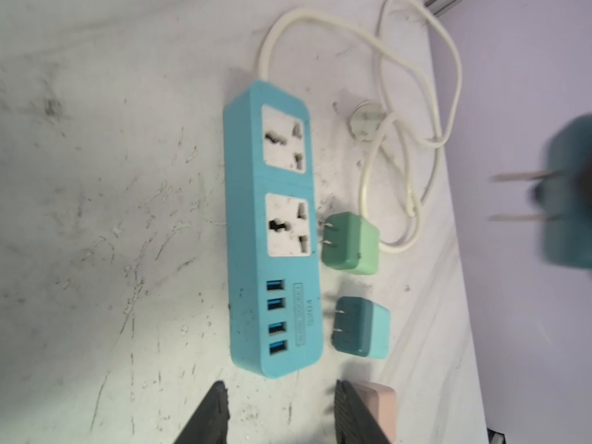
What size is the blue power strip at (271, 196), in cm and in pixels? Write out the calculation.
Actual size ≈ 15.7 cm
Edges: (268, 83), (277, 377)
Size in the image = √((277 − 268)² + (377 − 83)²) = 294 px
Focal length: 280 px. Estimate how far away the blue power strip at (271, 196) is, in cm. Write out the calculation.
Depth = focal length × actual size / size in the image = 280 × 15.7 / 294 = 15.0 cm
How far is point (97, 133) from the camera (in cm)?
13.1
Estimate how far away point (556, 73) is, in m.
0.40
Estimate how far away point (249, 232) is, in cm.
15.2
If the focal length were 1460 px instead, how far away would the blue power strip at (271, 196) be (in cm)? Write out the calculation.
Depth = focal length × actual size / size in the image = 1460 × 15.7 / 294 = 78.0 cm
